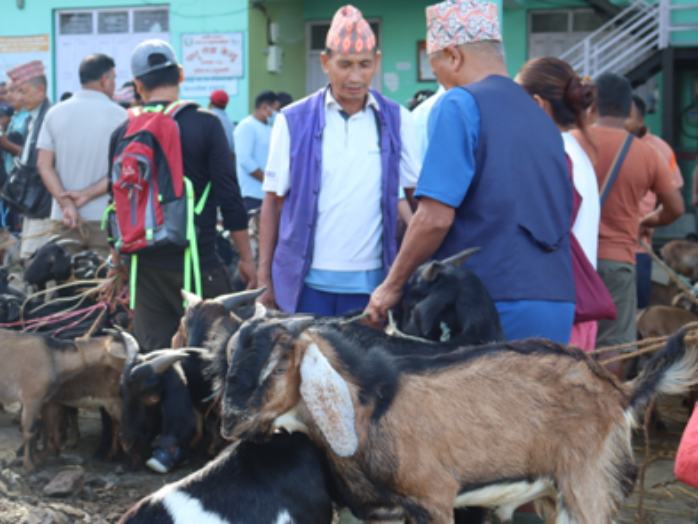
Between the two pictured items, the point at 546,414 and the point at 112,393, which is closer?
the point at 546,414

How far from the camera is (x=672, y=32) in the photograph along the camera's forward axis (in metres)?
15.6

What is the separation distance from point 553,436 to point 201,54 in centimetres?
1312

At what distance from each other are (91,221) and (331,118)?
3.00 m

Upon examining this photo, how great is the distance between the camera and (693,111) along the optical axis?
16464 millimetres

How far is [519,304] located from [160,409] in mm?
2500

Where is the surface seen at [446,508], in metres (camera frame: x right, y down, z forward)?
(0.29, 0.73, 2.75)

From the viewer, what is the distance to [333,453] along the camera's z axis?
2.79m

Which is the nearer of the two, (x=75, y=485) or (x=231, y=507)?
(x=231, y=507)

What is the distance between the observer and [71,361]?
5.52 meters

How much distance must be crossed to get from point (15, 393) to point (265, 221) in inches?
87.5

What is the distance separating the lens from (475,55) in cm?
353

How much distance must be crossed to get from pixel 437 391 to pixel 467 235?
0.79 metres

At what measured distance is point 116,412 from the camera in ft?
18.2

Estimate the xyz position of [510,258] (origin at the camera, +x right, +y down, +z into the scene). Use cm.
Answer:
(59, -1, 341)

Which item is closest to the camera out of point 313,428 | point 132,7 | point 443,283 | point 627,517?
point 313,428

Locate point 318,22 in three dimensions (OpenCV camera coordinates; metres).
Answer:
(-0.55, -4.33, 16.62)

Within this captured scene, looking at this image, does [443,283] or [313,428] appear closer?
[313,428]

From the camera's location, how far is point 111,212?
542cm

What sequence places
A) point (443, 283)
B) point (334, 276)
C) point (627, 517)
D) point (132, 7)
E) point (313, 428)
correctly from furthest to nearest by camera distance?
point (132, 7) → point (627, 517) → point (334, 276) → point (443, 283) → point (313, 428)

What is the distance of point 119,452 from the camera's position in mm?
5886

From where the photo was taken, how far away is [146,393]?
4.94m

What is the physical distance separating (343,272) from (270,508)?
1486 mm
